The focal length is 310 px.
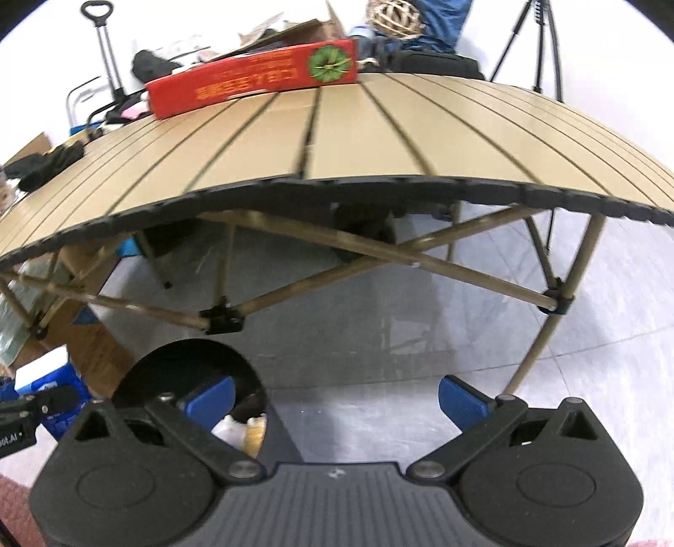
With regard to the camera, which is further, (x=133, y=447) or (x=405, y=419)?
(x=405, y=419)

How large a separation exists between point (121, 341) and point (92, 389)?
0.810 ft

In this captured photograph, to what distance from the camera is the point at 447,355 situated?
24.94 inches

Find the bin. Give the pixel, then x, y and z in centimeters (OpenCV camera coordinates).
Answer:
(190, 362), at (-19.9, 7.8, 37.9)

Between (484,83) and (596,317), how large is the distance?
0.667 metres

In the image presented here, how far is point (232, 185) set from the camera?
0.131 m

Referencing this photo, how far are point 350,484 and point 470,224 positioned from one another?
251mm

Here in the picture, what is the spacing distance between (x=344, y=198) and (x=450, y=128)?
0.394 ft

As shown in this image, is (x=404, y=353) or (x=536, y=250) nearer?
(x=536, y=250)

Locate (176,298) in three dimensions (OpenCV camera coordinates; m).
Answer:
(-0.473, -0.015, 0.822)

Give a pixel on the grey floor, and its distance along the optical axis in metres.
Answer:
(379,337), 0.681 metres

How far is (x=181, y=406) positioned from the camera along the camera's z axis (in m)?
0.087

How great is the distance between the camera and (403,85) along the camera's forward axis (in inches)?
13.84

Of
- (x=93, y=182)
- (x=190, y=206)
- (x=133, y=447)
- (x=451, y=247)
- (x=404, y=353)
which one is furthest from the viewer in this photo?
(x=451, y=247)

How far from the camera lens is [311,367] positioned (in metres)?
0.642

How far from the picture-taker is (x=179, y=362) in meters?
0.373

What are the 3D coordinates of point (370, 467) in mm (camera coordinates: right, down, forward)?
(6, 33, 57)

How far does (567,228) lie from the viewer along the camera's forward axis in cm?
93.2

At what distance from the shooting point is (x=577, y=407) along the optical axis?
71mm
